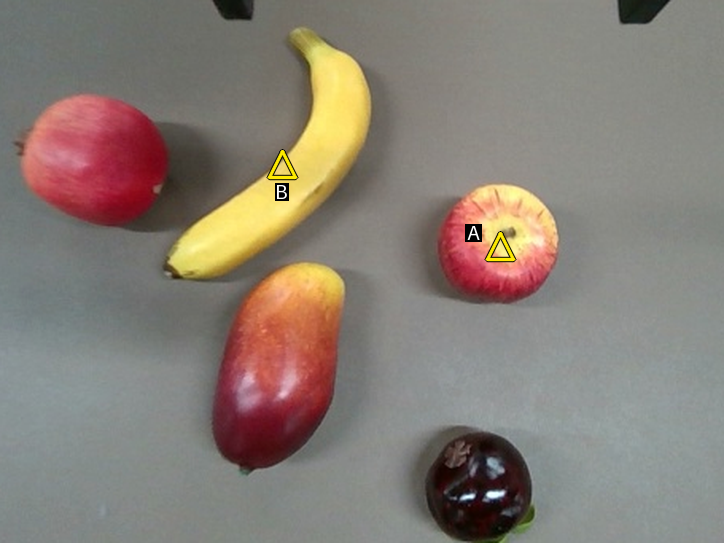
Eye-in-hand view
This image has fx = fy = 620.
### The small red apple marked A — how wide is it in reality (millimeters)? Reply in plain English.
The small red apple marked A measures 70 mm across.

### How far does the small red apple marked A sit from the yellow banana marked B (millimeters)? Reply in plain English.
Measured in 3D, the distance from the yellow banana marked B to the small red apple marked A is 144 mm.

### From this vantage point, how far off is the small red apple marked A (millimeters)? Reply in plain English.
The photo places the small red apple marked A at a depth of 358 mm.

